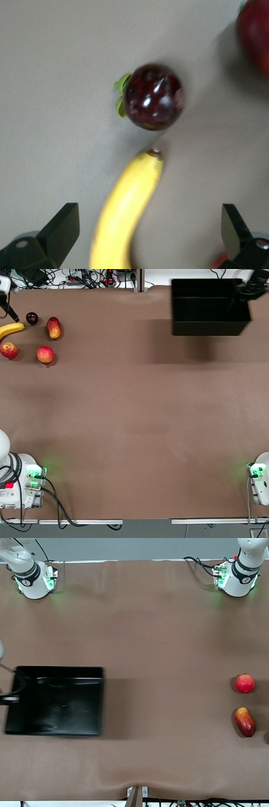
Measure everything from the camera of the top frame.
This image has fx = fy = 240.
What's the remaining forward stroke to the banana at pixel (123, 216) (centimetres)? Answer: 6.6
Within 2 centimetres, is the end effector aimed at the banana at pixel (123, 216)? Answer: no
